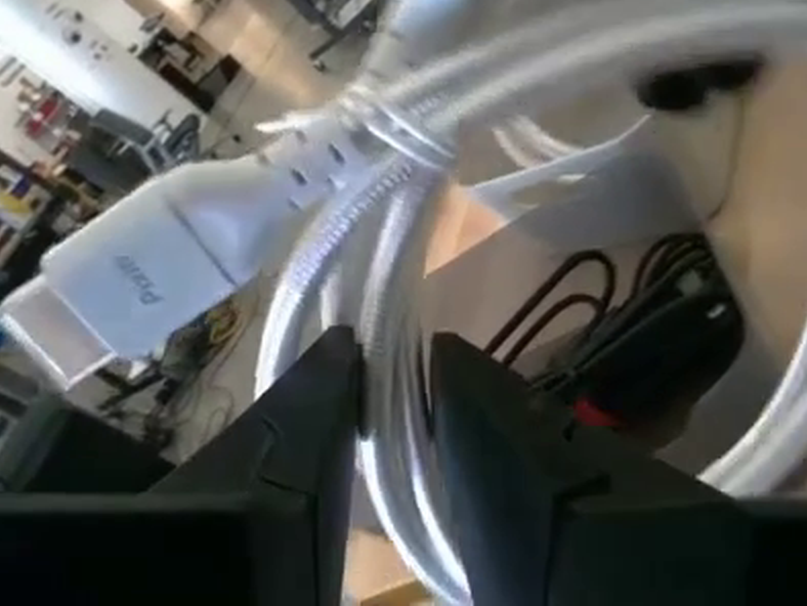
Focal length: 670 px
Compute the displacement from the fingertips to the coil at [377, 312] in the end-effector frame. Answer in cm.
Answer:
Left 0.3 cm, then up 0.9 cm, then back 0.1 cm
